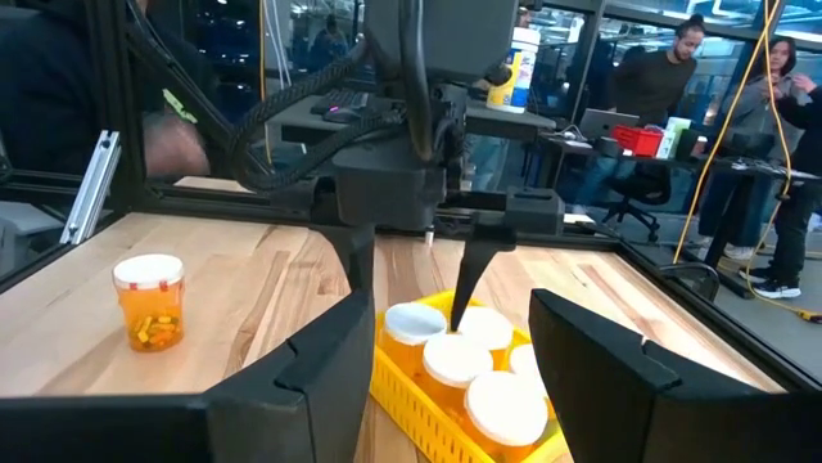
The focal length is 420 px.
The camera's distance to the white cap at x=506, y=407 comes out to 23.4 cm.
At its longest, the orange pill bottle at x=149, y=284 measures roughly 7.5 cm.
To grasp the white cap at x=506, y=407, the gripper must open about 4.5 cm.
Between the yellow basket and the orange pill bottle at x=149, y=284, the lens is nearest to the yellow basket.
